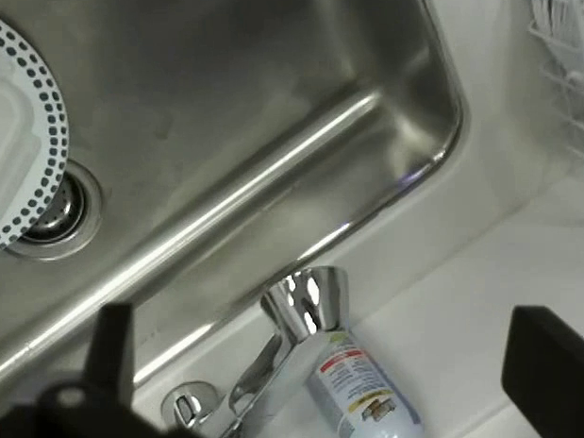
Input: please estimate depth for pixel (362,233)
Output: 664 mm
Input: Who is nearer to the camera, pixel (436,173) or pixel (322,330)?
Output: pixel (322,330)
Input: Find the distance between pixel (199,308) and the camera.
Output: 673 mm
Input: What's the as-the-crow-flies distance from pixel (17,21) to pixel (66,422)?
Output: 525 mm
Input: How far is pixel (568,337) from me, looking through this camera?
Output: 148 mm
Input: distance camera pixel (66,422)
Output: 103 mm
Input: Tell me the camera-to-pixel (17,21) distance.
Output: 552 mm
